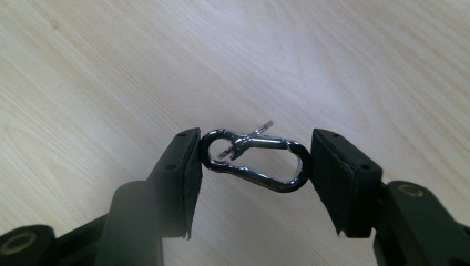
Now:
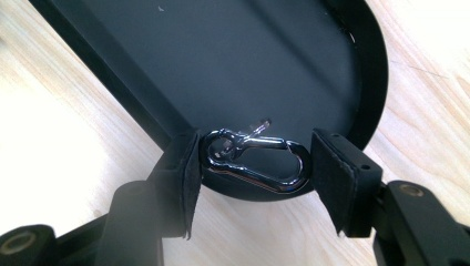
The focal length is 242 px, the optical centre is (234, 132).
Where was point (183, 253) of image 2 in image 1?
[153, 61]
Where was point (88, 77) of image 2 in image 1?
out of view
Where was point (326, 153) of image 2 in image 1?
on the gripper
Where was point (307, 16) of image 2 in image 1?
out of view
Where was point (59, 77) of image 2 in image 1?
out of view
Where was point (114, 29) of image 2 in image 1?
out of view
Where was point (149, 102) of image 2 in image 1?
out of view
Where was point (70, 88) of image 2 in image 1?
out of view
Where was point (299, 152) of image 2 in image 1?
on the gripper
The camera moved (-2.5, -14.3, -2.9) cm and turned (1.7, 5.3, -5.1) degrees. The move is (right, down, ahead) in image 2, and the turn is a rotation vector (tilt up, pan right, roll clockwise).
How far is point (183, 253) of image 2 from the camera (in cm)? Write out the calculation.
In image 1: (153, 61)
Lens distortion: small
Without the rotation = (153, 61) rotated by (-1.7, -5.3, 5.1) degrees = (135, 58)
Disparity in y = 58 − 253 = -195 px
Pixels from centre = 58 − 132 = -74 px
Depth = (focal length × move down − pixels from centre × move ahead) ÷ disparity = (242 × (-14.3) − (-74) × (-2.9)) ÷ (-195) = (-3460.6 − 214.6) ÷ (-195) = -3675.2 ÷ (-195) = 18.8 cm
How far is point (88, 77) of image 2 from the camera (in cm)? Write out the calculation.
In image 1: out of view, so can't triangulate
Depth by eye ≈ 17.6 cm
